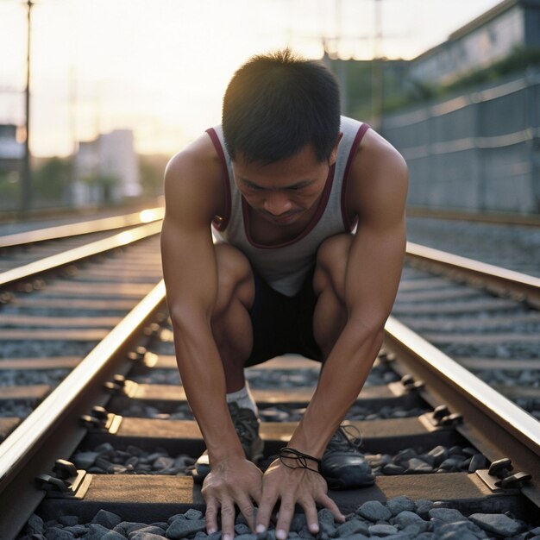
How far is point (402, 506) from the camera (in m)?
2.33
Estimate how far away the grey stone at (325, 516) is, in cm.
224.3
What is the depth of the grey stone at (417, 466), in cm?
278.1
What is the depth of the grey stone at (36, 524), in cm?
227.0
